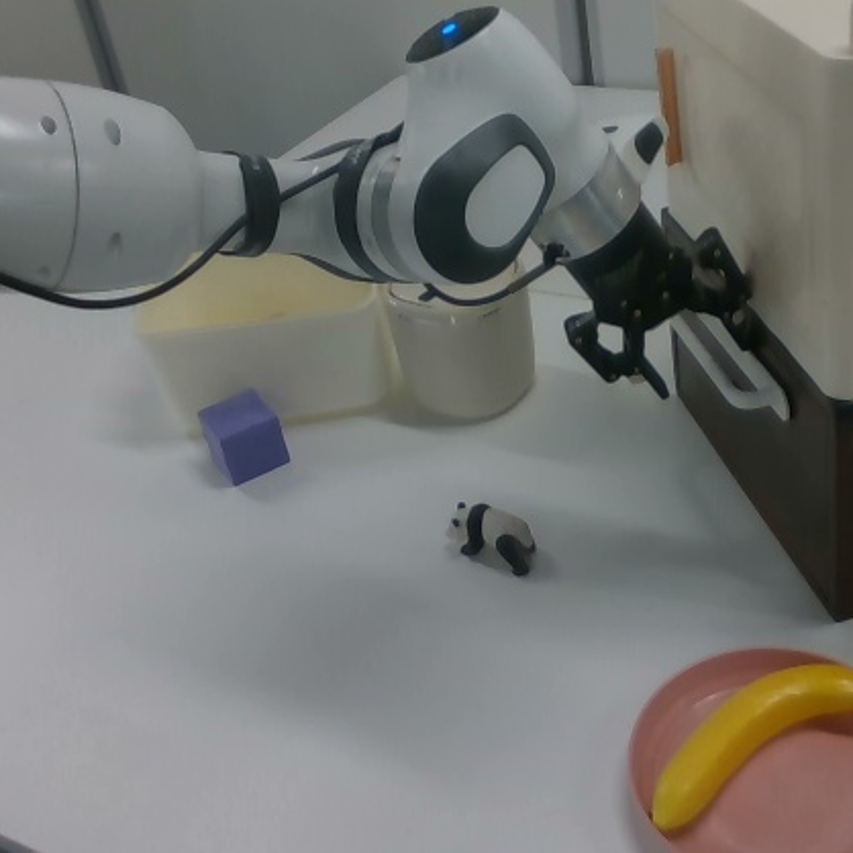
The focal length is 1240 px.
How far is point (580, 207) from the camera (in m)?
0.843
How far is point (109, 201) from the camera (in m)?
0.608
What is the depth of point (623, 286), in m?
0.895
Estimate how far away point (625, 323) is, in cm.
94.7
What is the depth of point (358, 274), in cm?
85.8
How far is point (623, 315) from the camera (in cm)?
94.2
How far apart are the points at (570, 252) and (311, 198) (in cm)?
18.2
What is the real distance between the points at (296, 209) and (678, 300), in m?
0.293
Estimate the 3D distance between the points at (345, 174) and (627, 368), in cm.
28.4
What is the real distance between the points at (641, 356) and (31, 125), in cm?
50.6
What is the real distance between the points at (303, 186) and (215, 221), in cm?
7.6
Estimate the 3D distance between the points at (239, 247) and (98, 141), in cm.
19.7
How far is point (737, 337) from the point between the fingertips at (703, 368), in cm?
4.3
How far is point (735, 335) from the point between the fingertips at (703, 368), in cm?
4.4
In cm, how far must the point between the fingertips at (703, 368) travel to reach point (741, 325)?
5.1
